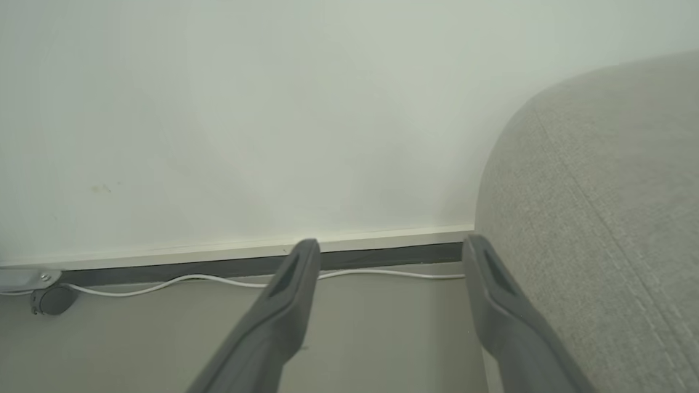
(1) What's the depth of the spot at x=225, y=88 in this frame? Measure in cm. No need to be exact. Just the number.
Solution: 48
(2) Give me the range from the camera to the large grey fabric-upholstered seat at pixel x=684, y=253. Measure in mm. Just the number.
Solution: 114
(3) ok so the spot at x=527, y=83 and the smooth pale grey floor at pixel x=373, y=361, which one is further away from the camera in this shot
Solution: smooth pale grey floor at pixel x=373, y=361
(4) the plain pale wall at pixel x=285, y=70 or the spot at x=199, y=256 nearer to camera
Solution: plain pale wall at pixel x=285, y=70
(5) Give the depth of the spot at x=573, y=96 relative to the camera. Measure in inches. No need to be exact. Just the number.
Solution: 9
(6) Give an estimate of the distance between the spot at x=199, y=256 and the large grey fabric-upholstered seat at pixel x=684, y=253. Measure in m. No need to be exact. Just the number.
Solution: 0.68
